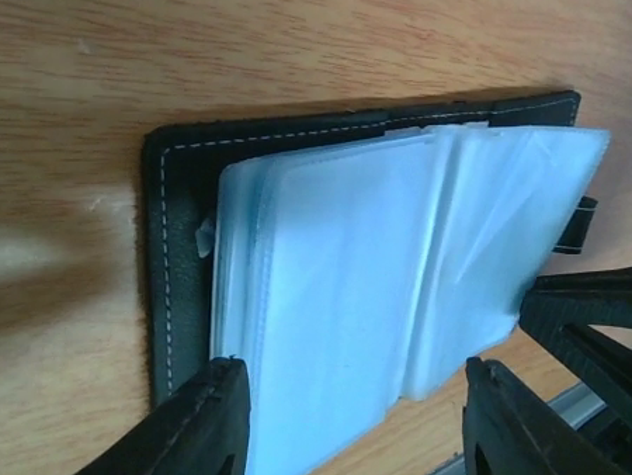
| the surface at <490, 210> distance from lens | 165mm |
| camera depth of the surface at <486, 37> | 145mm |
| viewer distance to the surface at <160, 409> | 76mm |
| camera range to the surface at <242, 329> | 119mm |
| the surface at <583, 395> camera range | 367mm |
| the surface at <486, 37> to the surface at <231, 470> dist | 122mm |
